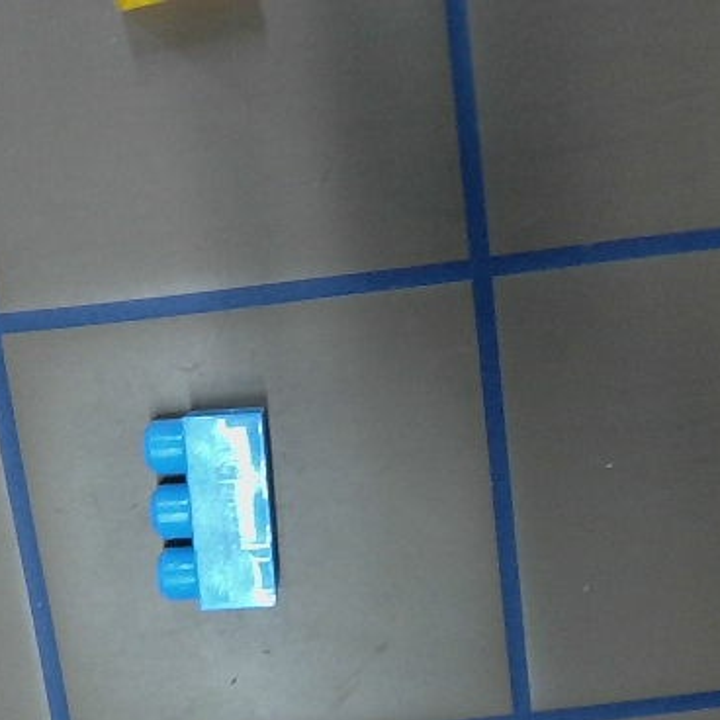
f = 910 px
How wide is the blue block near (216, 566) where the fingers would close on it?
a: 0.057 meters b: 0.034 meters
a
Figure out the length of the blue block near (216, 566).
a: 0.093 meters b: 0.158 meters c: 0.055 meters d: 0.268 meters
a
